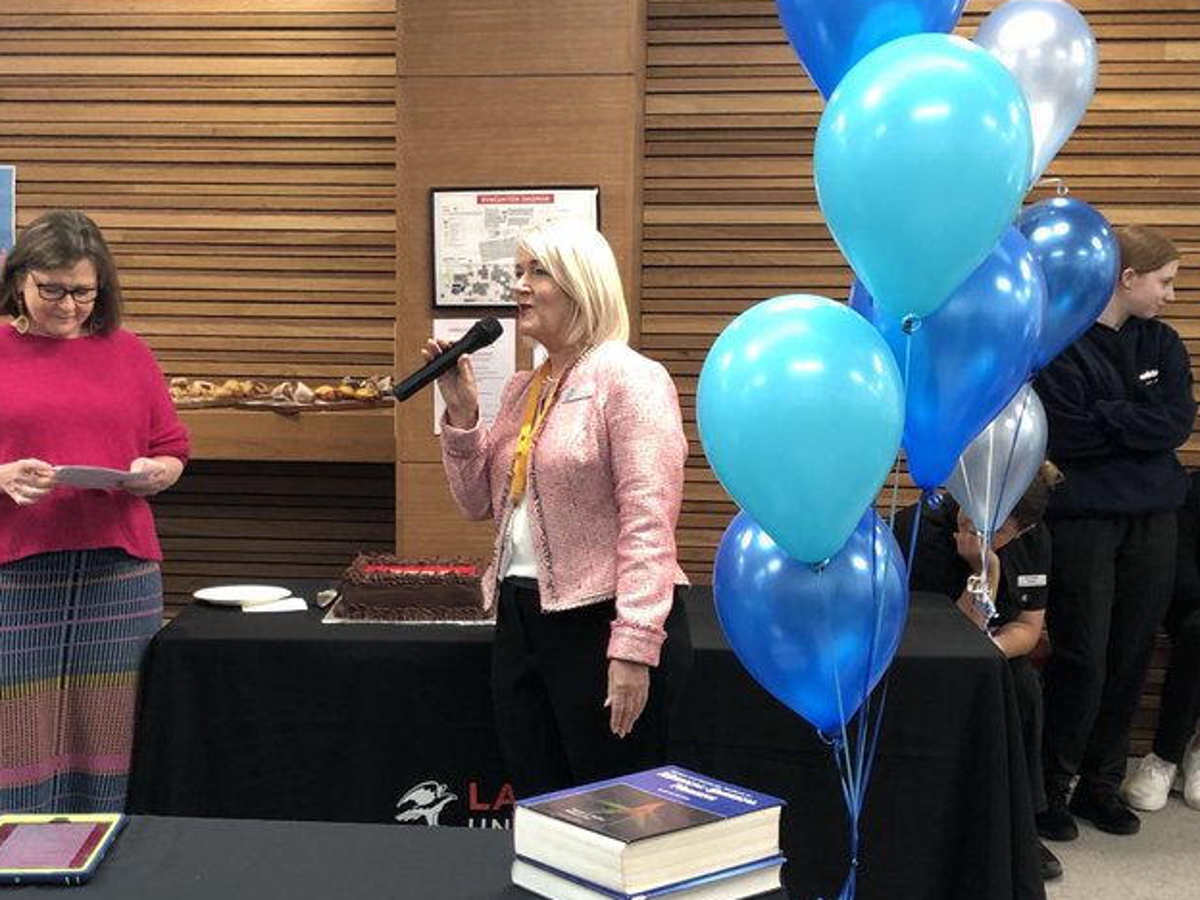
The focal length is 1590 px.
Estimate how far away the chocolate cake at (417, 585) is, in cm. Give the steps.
Edge pixels: (337, 592), (483, 592)
Physical size ~ 36.2 cm
Size in the image = 483 - 337 = 146 px
Distance = focal length * physical size / size in the image = 1590 * 36.2 / 146 = 394.2 cm
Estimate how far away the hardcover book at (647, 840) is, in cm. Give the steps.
Edge pixels: (516, 857), (779, 801)
Physical size ~ 32.6 cm
Size in the image = sqrt((779 - 516)**2 + (857 - 801)**2) = 269 px
Distance = focal length * physical size / size in the image = 1590 * 32.6 / 269 = 192.7 cm
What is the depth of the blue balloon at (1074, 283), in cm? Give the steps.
Edge pixels: (1040, 200), (1056, 357)
Physical size ~ 35.7 cm
Size in the image = sqrt((1056 - 1040)**2 + (357 - 200)**2) = 158 px
Distance = focal length * physical size / size in the image = 1590 * 35.7 / 158 = 359.3 cm
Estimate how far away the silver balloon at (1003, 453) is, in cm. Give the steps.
Edge pixels: (1042, 406), (963, 516)
Physical size ~ 29.0 cm
Size in the image = sqrt((1042 - 963)**2 + (516 - 406)**2) = 135 px
Distance = focal length * physical size / size in the image = 1590 * 29.0 / 135 = 341.6 cm
